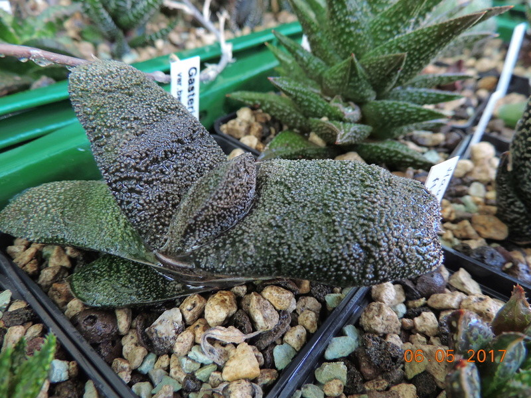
Prompt: Judging by the image, how wide do you think the white tag in gravel at (186, 82) is, in millimetres?
Response: about 10 mm

Prompt: From end to end, how long is the warty succulent leaf at (330, 225), in millimetres?
Response: about 49 mm

Prompt: How wide should I open the fingers to get around the warty succulent leaf at (330, 225), in millimetres?
Response: about 24 mm

Prompt: Which is closest to the camera between the white tag in gravel at (186, 82) and the pointed green leaf with white spots at (124, 284)?
Response: the pointed green leaf with white spots

